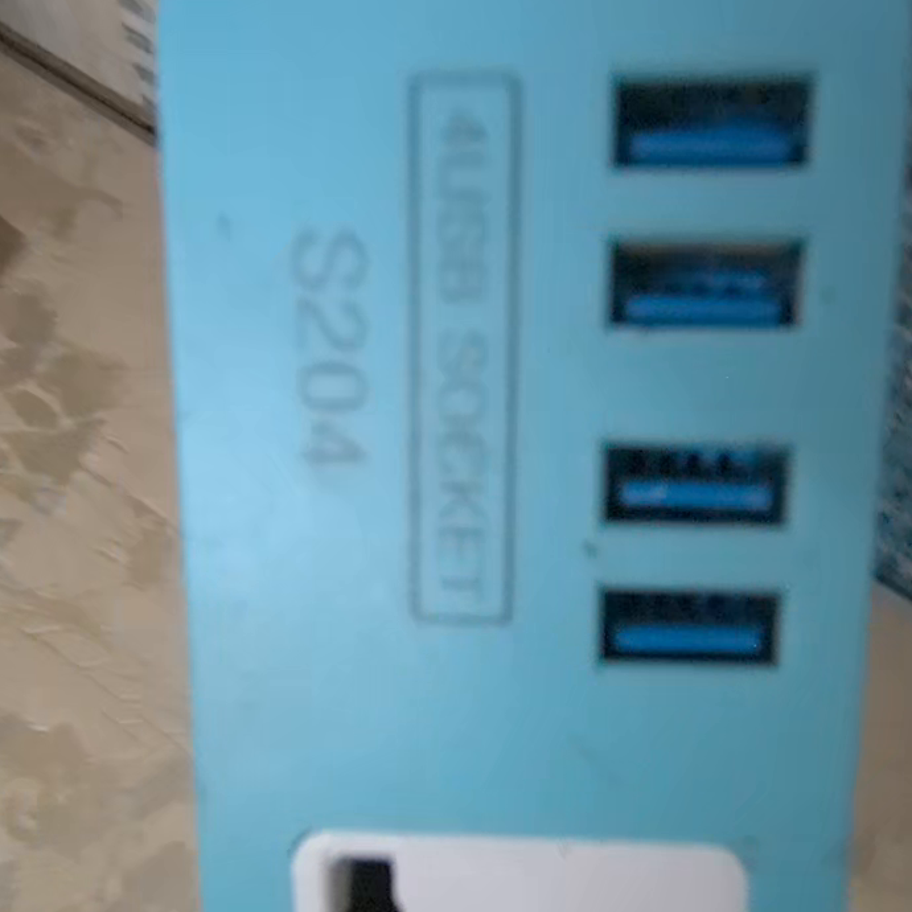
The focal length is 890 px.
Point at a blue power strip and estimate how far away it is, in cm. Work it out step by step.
Location: (537, 93)
Endpoints: (189, 607), (867, 607)
Apparent span = 867 - 189 = 678 px
Physical span ≈ 4.5 cm
Distance = focal length × physical span / apparent span = 890 × 4.5 / 678 = 5.9 cm
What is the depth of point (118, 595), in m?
0.275
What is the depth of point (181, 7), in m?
0.055
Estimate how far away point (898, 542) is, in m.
0.296
